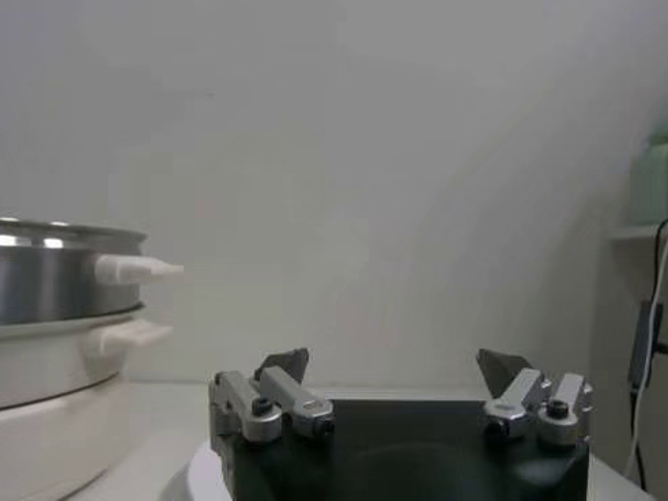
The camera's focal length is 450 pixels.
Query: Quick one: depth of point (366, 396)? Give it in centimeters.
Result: 68.7 cm
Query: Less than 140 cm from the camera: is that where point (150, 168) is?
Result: yes
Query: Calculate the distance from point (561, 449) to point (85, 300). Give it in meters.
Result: 0.358 m
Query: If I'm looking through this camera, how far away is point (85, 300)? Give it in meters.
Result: 0.370 m
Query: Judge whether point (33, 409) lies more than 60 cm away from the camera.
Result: no
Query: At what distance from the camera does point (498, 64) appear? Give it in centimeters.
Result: 78.4 cm
